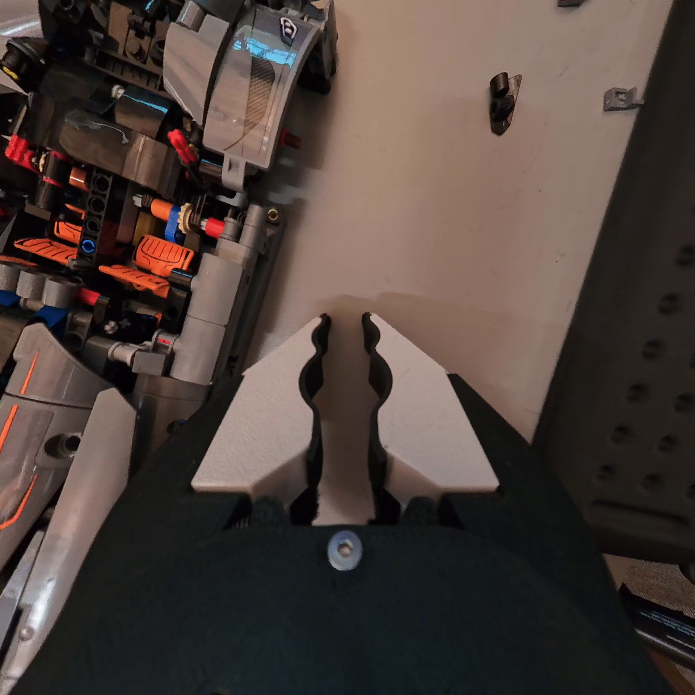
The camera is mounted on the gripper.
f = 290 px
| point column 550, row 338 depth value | 0.157 m. |
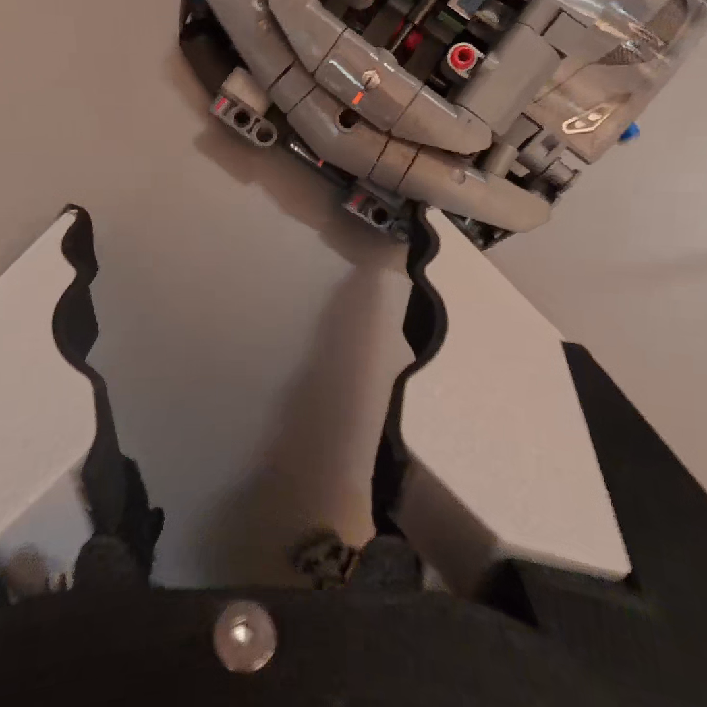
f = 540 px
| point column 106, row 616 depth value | 0.052 m. |
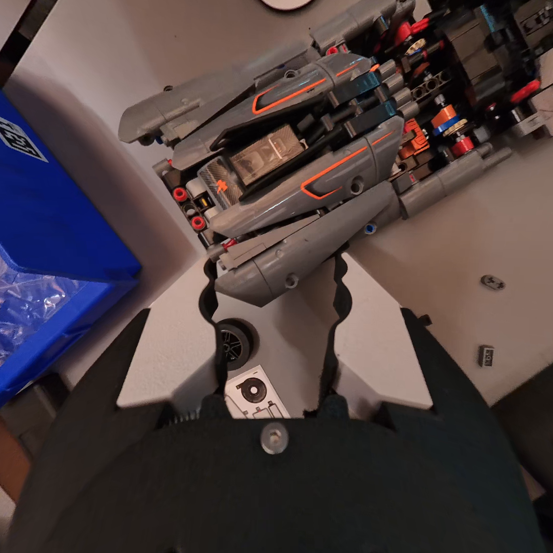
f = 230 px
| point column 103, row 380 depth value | 0.064 m. |
